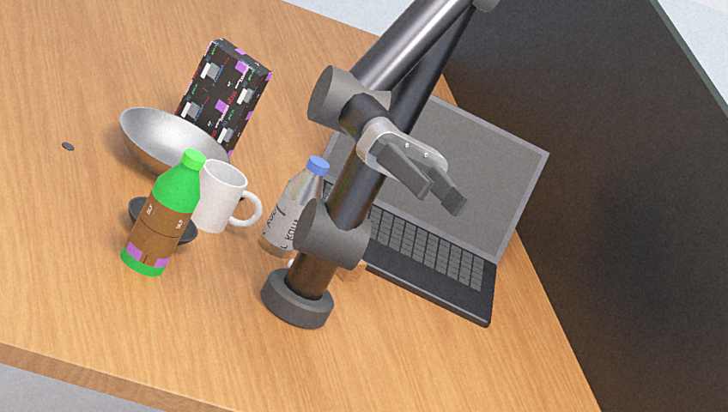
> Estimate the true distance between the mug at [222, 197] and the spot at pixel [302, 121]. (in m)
Approx. 0.5 metres
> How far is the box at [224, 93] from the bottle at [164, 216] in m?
Approx. 0.4 metres
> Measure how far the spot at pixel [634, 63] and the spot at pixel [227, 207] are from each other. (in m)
Approx. 0.7 metres
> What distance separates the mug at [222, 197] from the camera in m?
Approx. 3.3 metres
